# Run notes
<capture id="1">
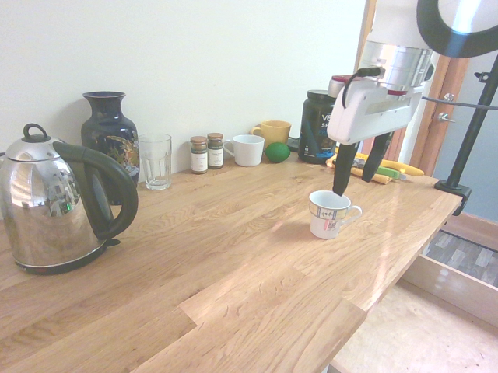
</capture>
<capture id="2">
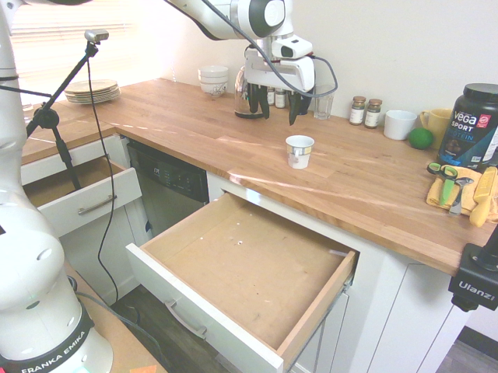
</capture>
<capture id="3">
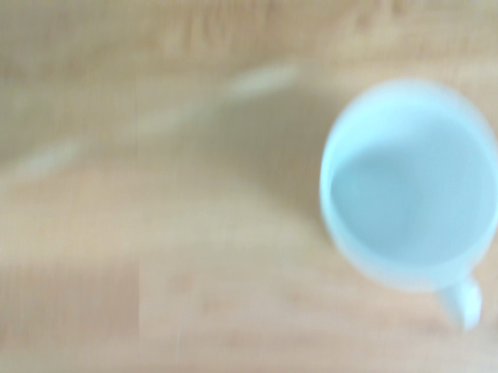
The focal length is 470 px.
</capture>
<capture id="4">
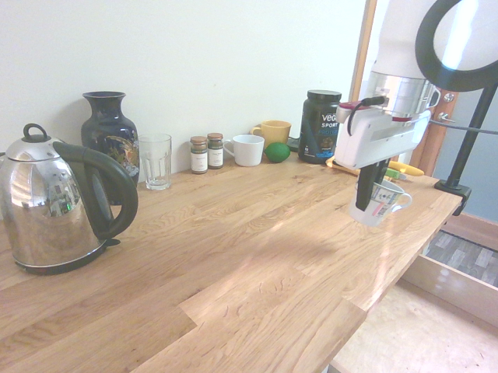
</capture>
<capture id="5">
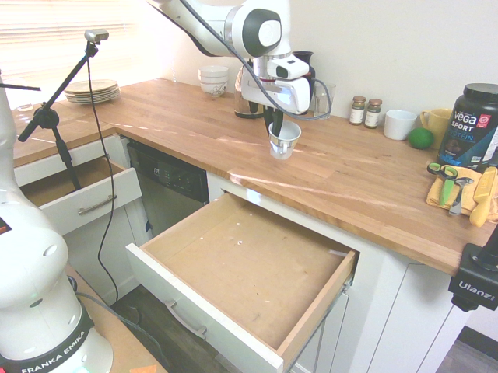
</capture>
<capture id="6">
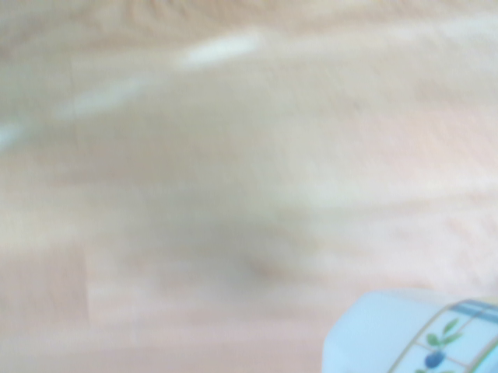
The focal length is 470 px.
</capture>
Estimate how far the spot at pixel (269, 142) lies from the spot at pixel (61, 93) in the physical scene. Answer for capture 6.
0.12 m
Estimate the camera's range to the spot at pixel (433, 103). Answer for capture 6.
0.27 m
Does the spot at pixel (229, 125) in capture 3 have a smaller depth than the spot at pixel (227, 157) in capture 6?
Nope
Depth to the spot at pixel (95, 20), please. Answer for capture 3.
0.32 m
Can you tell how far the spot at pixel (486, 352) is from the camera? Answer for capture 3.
0.30 m
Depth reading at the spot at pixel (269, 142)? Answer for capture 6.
0.27 m
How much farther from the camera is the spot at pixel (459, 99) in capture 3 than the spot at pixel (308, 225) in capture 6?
0.06 m
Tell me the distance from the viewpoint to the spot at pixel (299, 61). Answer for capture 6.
0.27 m
